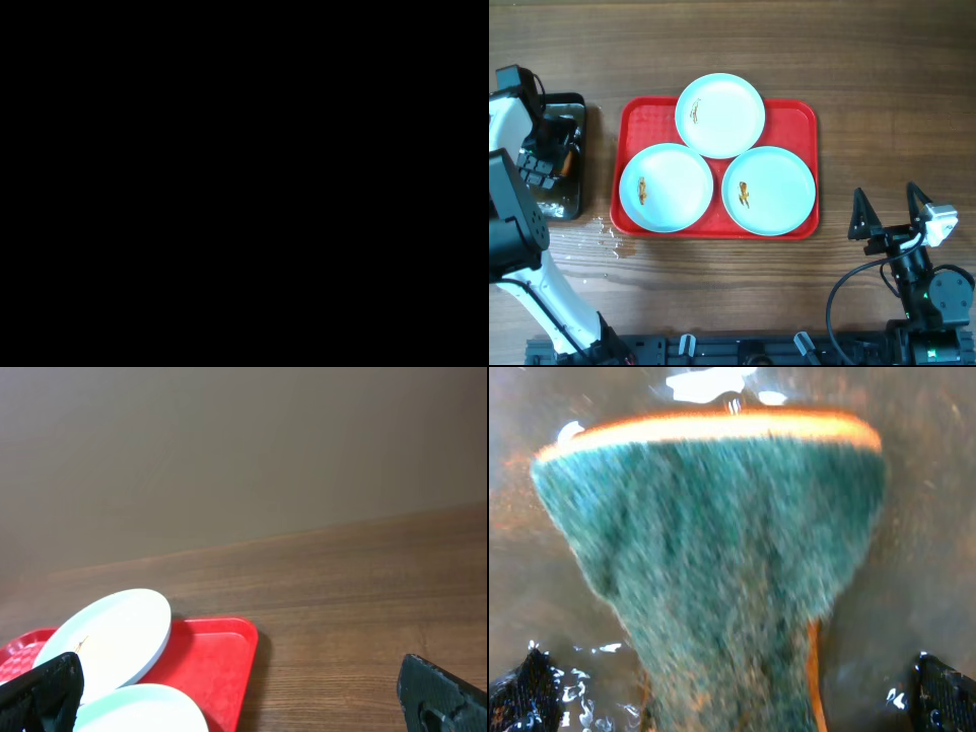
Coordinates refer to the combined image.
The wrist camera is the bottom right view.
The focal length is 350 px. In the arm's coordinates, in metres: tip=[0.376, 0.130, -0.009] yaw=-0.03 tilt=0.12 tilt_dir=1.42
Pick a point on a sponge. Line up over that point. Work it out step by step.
Sponge: pixel (711, 551)
Spot straight below the gripper: (730, 673)
Offset right in the picture: about -0.004 m
Offset up in the picture: about 0.040 m
Picture right, in the arm's axes = (cos(yaw), sin(yaw)) = (cos(-0.03), sin(-0.03)) = (1.000, -0.030)
Picture up, in the arm's axes = (-sin(yaw), cos(yaw)) = (0.030, 1.000)
Move = offset right * picture right + offset up * picture up = -0.004 * (1.000, -0.030) + 0.040 * (0.030, 1.000) = (-0.003, 0.040) m
Target = tip + move = (0.376, 0.130) + (-0.003, 0.040) = (0.373, 0.170) m
Distance to move = sqrt((-0.003)^2 + 0.040^2) = 0.040 m
Lined up before moving (within 0.02 m)? 0.040 >= 0.02, so no
